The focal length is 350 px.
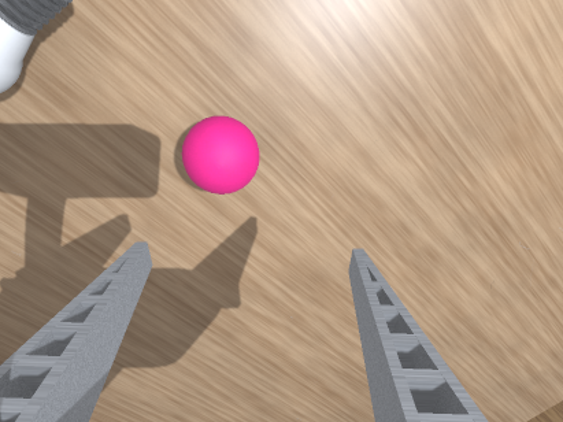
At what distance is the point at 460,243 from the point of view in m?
0.261

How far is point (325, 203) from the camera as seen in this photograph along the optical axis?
0.775 feet

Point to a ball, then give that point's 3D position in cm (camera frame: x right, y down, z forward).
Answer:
[221, 155], at (-3.0, -2.7, 17.3)

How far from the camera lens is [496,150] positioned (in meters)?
0.234

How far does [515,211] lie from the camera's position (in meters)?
0.255

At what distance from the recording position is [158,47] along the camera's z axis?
189 millimetres

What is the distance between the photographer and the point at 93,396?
0.086 meters

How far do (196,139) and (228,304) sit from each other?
13.8 centimetres

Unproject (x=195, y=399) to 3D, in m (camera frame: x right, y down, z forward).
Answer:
(-0.077, 0.169, 0.299)

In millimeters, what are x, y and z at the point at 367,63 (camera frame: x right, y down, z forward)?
(50, -84, 204)

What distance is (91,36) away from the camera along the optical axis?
0.184 meters

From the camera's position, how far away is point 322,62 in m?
0.201
